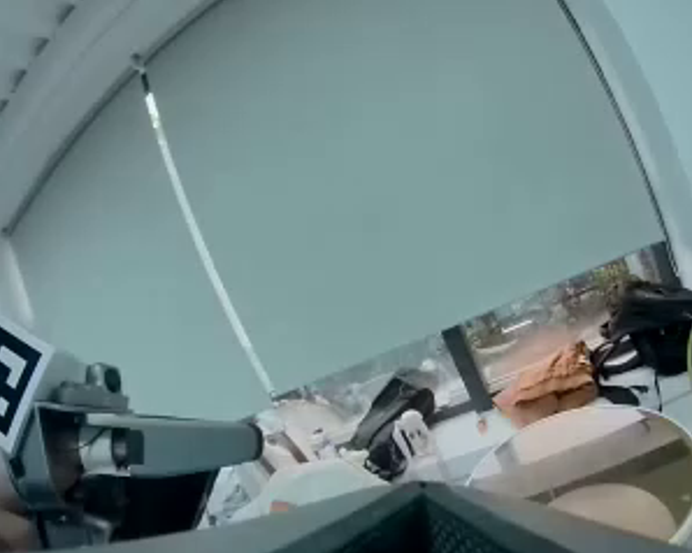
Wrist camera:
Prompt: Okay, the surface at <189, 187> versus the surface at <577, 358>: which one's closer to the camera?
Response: The surface at <577, 358>.

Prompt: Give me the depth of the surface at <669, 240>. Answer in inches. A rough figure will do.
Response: Around 38 inches.

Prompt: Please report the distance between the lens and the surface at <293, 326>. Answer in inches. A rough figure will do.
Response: Around 58 inches.

